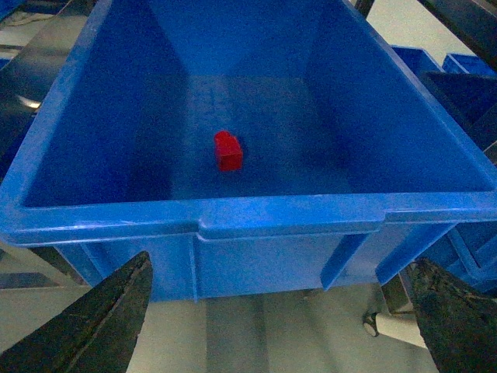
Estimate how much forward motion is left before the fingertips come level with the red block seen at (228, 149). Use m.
Roughly 0.325 metres.

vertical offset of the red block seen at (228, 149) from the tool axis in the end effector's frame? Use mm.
Down: 92 millimetres.

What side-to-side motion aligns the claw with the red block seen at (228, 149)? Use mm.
Left: 46 millimetres.

